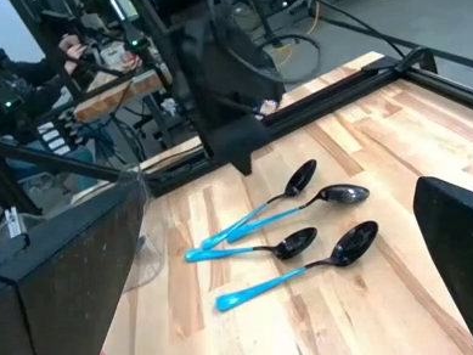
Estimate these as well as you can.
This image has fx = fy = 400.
Question: With 10 cm more along my pointing direction, would I still be short of the blue-handled spoon at pixel x=356, y=240? Answer yes or no.
Answer: Yes.

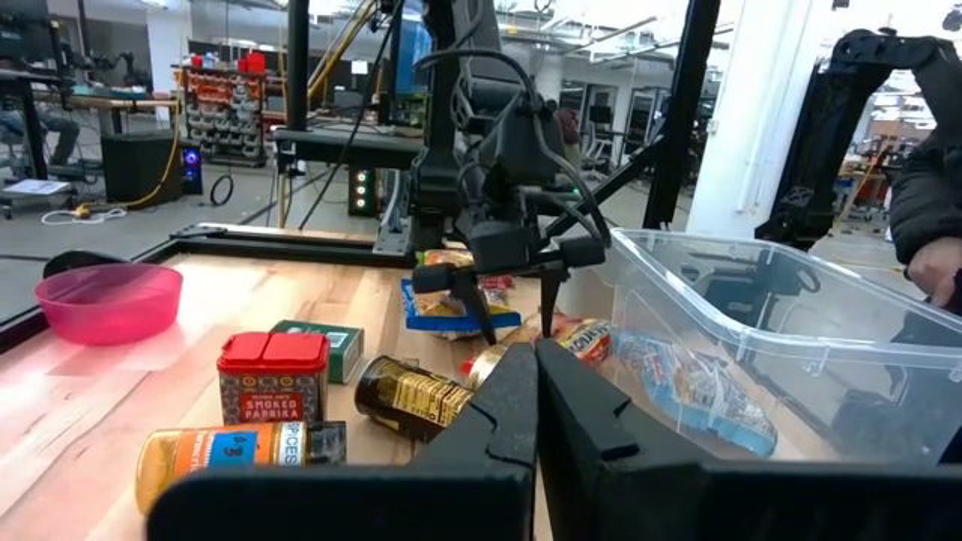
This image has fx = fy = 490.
Question: With 31 cm more along my pointing direction, would I still be short of the bottle at pixel x=182, y=451? Answer yes or no.
Answer: No.

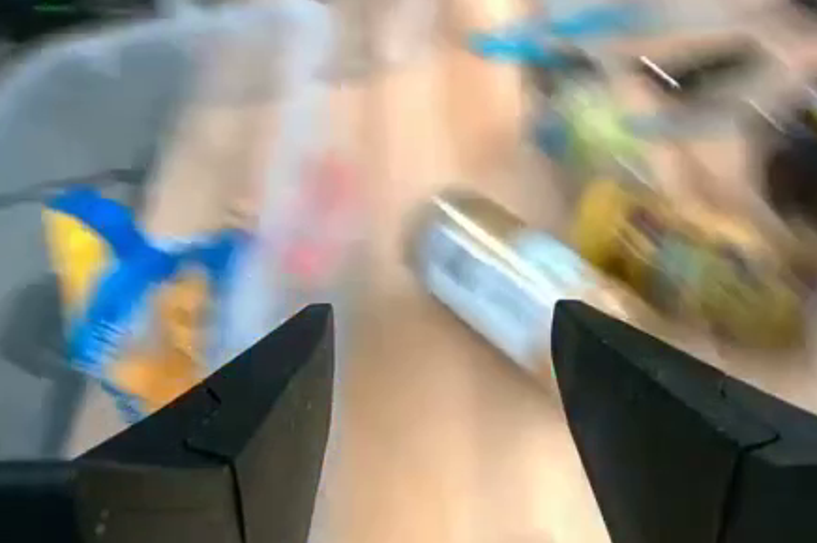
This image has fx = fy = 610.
Question: With 20 cm more along my pointing direction, would I still be short of the yellow-and-blue ramen packet? Answer yes or no.
Answer: No.

